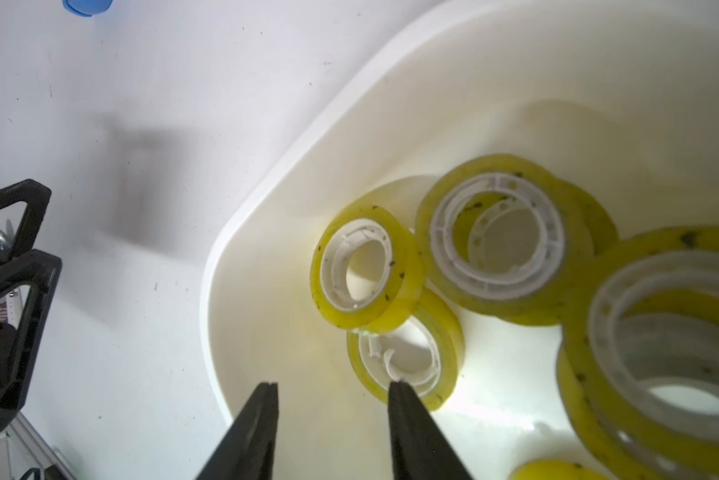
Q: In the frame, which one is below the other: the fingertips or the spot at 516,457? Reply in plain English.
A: The spot at 516,457 appears below the fingertips in the frame.
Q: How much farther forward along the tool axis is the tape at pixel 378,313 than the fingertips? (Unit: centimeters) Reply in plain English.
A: The tape at pixel 378,313 is 2.4 cm ahead.
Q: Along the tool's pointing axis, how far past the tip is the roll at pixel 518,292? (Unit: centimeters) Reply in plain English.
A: The roll at pixel 518,292 is 1.1 cm ahead.
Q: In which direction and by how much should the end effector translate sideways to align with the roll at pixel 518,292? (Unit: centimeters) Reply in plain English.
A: That's 5.6 cm right.
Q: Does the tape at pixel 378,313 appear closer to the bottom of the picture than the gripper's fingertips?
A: No.
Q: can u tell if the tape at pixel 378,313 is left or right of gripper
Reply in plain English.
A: Right for the tape at pixel 378,313.
